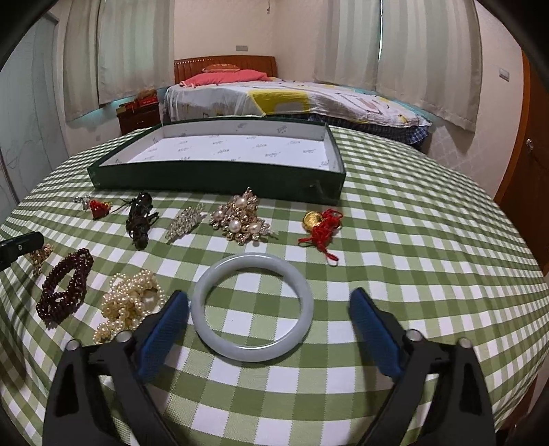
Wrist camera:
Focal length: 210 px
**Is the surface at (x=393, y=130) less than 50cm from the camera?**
No.

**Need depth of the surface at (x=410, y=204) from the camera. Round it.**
Around 20cm.

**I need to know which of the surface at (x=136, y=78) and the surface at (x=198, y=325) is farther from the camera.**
The surface at (x=136, y=78).

